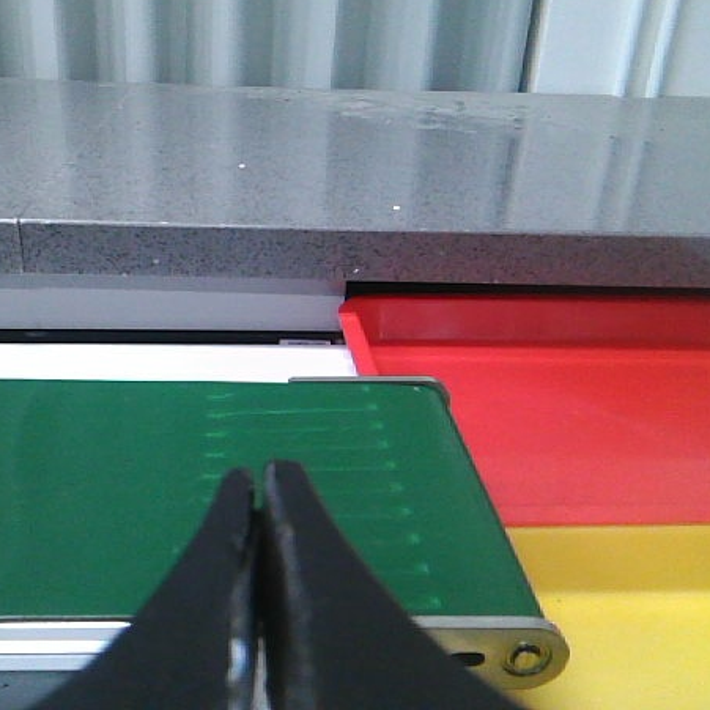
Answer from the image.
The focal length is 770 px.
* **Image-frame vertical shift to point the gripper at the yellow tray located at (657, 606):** down
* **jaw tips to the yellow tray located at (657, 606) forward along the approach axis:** 18 cm
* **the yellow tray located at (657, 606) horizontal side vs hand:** right
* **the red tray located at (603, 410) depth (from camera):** 49 cm
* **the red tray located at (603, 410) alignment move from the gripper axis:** right 21 cm, then down 16 cm
